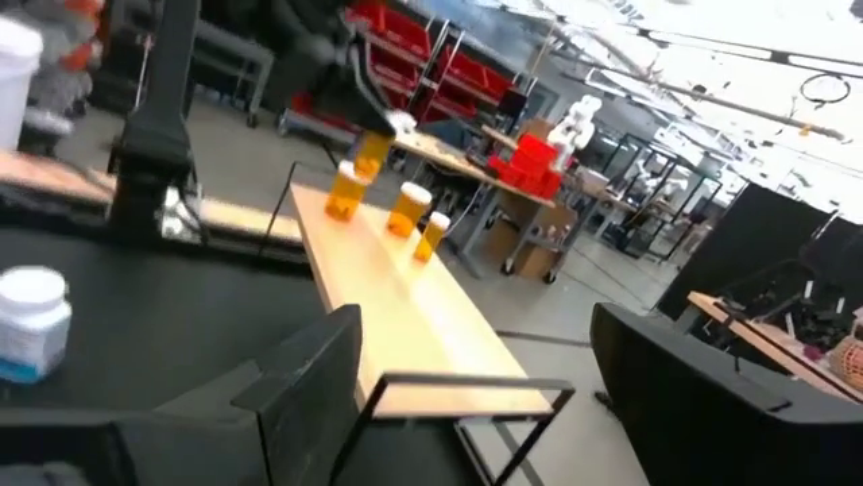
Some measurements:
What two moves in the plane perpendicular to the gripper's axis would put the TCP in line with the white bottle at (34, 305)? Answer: 32.4cm to the left and 10.8cm down
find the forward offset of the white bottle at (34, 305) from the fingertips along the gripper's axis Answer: approx. 20.3cm
